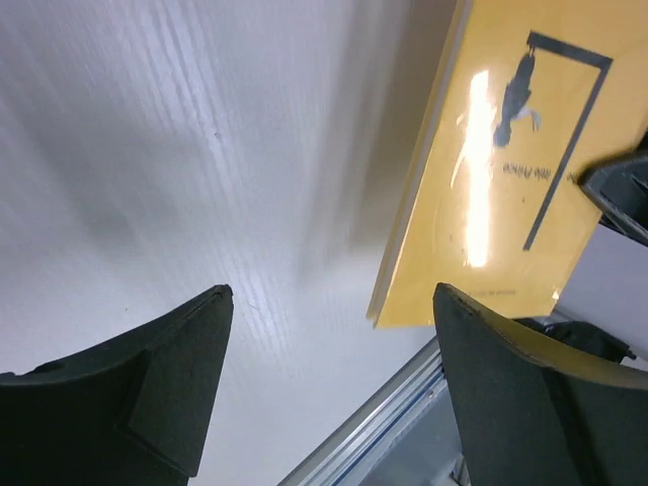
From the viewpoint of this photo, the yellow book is 0.190m away.
